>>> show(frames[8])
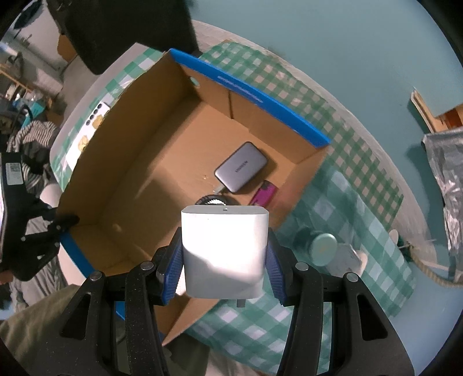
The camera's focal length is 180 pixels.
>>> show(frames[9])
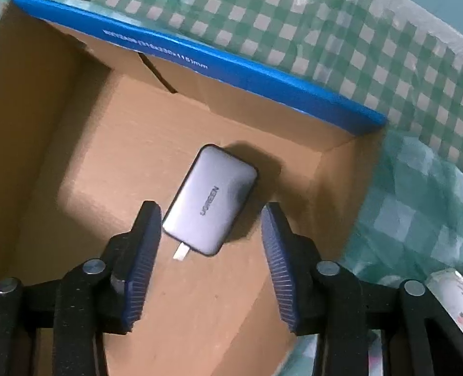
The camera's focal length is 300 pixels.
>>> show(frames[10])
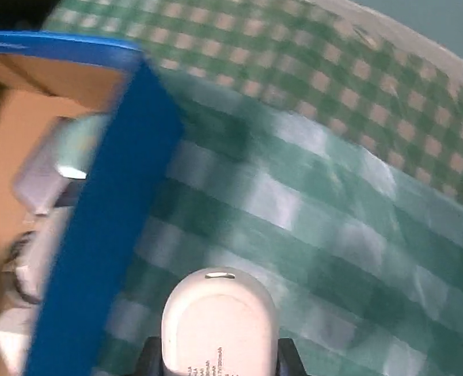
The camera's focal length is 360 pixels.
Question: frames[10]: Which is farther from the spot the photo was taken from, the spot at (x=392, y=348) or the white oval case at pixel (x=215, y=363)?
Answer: the spot at (x=392, y=348)

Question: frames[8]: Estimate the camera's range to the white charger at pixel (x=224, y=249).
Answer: approx. 10 cm

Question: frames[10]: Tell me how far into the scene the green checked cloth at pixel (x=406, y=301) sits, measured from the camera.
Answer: approx. 22 cm

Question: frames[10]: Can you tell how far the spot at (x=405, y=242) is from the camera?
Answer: approx. 23 cm

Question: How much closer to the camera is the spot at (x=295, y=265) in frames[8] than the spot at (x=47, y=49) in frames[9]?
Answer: 10 cm

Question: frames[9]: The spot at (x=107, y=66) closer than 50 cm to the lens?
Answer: yes

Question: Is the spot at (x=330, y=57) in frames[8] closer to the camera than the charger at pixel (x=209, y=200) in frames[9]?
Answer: no

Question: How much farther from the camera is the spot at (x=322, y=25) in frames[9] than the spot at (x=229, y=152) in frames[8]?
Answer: 27 cm

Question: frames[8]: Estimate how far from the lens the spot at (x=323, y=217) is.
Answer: approx. 25 cm

